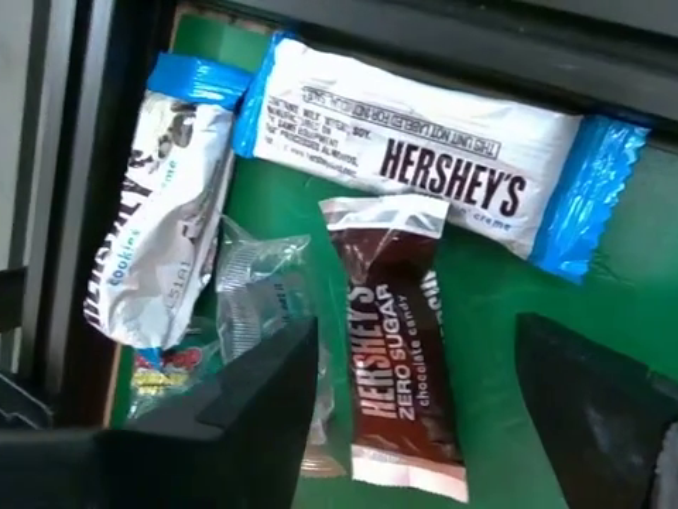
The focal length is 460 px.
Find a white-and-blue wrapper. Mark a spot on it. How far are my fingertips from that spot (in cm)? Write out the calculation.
Where the fingertips would meet: at (427, 334), depth ≈ 10.9 cm
White-and-blue wrapper: at (164, 212), depth ≈ 12.4 cm
Ahead = object depth − fingertip depth = 12.4 − 10.9 = 1.5 cm
Right of the fingertips ≈ -7.0 cm
Down from the fingertips ≈ -3.0 cm
Straight-line distance = √(ahead² + right² + down²) = √(1.5² + (-7.0)² + (-3.0)²) = 7.8 cm
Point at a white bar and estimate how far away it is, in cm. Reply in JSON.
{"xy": [408, 149], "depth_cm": 10.2}
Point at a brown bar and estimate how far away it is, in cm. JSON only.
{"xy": [396, 359], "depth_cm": 11.2}
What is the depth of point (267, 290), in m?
0.123
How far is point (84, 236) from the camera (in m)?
0.139
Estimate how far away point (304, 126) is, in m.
0.110
